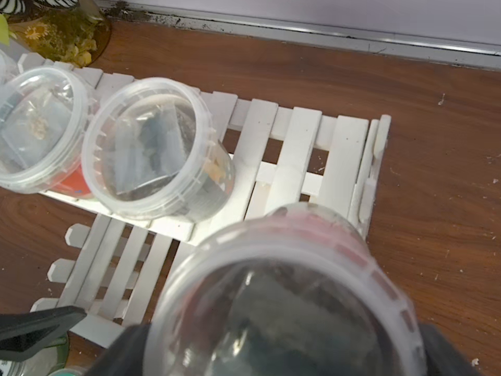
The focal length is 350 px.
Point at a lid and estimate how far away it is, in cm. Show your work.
Pixel: (36, 116)
Edges: (14, 190), (49, 66)
Size in pixels = sqrt((49 - 14)**2 + (190 - 66)**2) = 129 px
True size ~ 6.8 cm
Distance = focal length * true size / size in pixels = 350 * 6.8 / 129 = 18.4 cm
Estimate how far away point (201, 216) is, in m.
0.216
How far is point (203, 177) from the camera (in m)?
0.180
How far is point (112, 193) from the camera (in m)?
0.171
